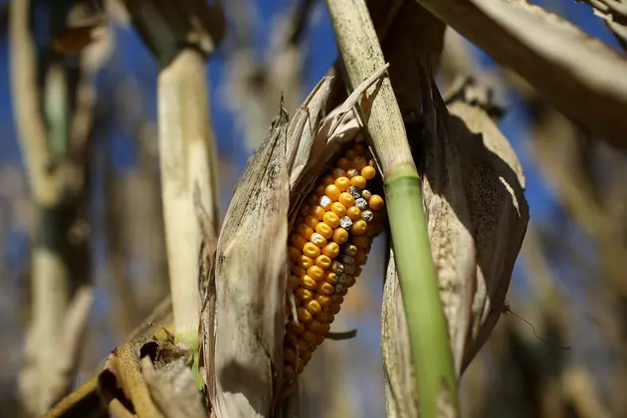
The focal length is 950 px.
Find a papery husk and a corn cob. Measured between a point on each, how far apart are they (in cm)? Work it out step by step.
Papery husk: pixel (459, 235), depth ≈ 51.0 cm
Corn cob: pixel (327, 254), depth ≈ 53.0 cm
Offset in the image plane ≈ 7.1 cm
Depth offset = 53.0 - 51.0 = 2.0 cm
Straight-line distance = √(offset in the image plane² + depth offset²) = √(7.1² + 2.0²) = 7.4 cm
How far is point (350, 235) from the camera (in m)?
0.54
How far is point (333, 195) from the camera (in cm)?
54.0
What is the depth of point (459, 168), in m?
0.54
